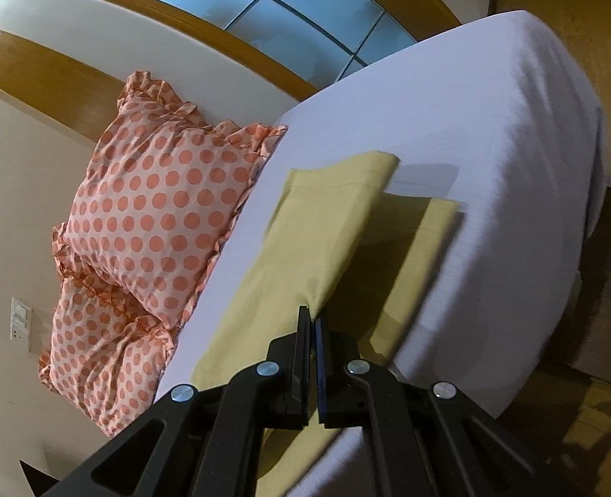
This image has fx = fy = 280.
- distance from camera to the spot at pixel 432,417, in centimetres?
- 6.0 centimetres
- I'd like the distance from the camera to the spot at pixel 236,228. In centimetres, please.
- 43.3 centimetres
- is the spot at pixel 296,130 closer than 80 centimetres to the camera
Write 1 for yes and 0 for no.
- 1
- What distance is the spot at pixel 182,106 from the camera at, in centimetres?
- 54.3 centimetres
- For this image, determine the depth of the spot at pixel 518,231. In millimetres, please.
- 97 millimetres
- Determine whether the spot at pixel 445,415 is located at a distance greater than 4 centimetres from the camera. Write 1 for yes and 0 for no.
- 1
